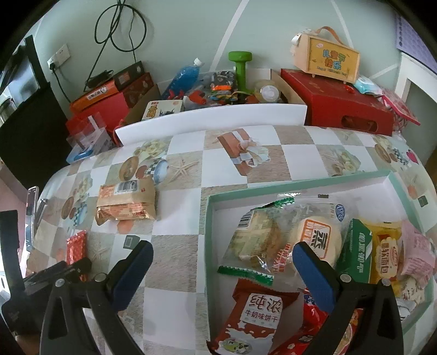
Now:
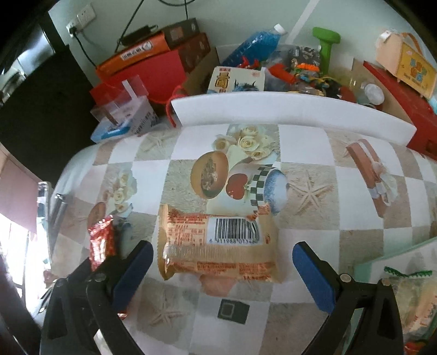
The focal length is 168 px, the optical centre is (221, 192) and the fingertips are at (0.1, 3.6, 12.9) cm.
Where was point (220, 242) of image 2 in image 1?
[119, 192]
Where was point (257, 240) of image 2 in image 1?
[136, 189]
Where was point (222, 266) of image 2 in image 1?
[121, 206]
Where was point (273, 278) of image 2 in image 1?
[149, 215]
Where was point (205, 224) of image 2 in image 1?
[115, 186]
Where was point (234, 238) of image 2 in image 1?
[125, 189]
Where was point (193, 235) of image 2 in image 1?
[109, 192]
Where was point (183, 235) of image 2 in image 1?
[105, 193]
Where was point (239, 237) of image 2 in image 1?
[127, 188]
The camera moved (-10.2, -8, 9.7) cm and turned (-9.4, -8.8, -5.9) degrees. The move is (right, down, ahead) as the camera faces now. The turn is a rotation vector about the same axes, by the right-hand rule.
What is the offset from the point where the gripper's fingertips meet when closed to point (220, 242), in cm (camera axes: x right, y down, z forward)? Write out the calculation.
In image 1: (119, 192)
Lens distortion: large, but it mostly cancels out here
Corrected for the turn = (119, 192) rotated by (9.4, 8.8, 5.9) degrees = (152, 157)
Parallax in y = 157 - 242 = -85 px
Pixels from centre = 157 - 192 = -35 px
Depth = (focal length * move down - pixels from centre * move ahead) / parallax = (168 * (-8) - (-35) * 9.7) / (-85) = (-1344 - (-339.5)) / (-85) = -1004.5 / (-85) = 11.8 cm
Right of the camera = (x - centre x) * depth / focal length = (220 - 221) * 11.8 / 168 = -0.1 cm
Down from the camera = (y - centre y) * depth / focal length = (242 - 192) * 11.8 / 168 = 3.5 cm
Offset = (right, down, depth) - fingertips = (-0.1, 3.5, 11.8) - (0.1, 3.6, 12.9) = (-0.2, -0.1, -1.1) cm
Between the fingers? yes
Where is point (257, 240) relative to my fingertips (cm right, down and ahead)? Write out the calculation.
In image 1: (136, 189)
Lens distortion: too large to triangulate
Depth by eye: about 11.2 cm
Right of the camera: about 2.6 cm
Down from the camera: about 3.3 cm
Offset = (right, down, depth) - fingertips = (2.6, 3.3, 11.2) - (0.1, 3.6, 12.9) = (2.5, -0.3, -1.7) cm
Between the fingers? maybe
